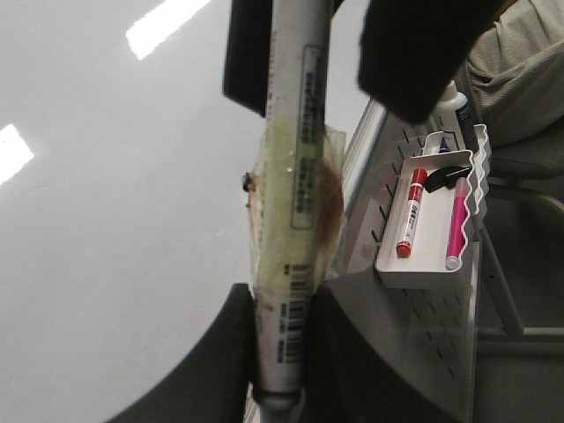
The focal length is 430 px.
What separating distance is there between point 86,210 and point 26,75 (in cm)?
10.7

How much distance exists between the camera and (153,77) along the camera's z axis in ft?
1.038

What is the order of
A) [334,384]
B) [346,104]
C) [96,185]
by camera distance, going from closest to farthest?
[334,384], [96,185], [346,104]

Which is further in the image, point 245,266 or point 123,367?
point 245,266

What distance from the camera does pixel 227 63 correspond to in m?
0.137

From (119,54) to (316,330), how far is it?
11.38 inches

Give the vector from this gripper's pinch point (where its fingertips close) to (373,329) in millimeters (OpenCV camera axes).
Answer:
(89, 99, 311)

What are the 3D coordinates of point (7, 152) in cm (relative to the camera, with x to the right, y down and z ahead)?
(-15.2, -2.3, 24.3)

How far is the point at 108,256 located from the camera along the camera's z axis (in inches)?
9.08

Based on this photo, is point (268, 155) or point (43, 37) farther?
point (43, 37)

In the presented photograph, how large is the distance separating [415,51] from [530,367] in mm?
1064

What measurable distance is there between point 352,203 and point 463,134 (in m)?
0.352

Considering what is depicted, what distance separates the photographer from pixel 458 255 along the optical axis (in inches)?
16.94

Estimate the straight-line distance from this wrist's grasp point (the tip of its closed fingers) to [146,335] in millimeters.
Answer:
125

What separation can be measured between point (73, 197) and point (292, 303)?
18.8 cm

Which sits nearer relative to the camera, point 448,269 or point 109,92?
point 109,92

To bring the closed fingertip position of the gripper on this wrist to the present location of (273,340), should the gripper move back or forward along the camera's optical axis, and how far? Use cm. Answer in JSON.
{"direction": "back", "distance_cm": 1.9}

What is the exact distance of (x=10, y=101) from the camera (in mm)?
263

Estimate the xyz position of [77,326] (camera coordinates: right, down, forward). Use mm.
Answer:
(-96, 62, 206)

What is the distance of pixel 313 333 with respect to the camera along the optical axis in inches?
3.72

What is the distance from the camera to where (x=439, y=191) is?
1.745 feet

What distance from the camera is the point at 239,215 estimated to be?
27.7cm

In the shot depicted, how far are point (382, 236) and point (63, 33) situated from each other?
1.179 ft

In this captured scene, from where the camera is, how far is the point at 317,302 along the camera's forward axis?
0.102 meters

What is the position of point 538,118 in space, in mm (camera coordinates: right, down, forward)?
(490, -144, 838)

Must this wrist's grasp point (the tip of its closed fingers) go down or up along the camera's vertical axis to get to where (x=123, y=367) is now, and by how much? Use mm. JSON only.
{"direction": "down", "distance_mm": 47}

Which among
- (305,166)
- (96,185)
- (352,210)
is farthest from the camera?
(352,210)
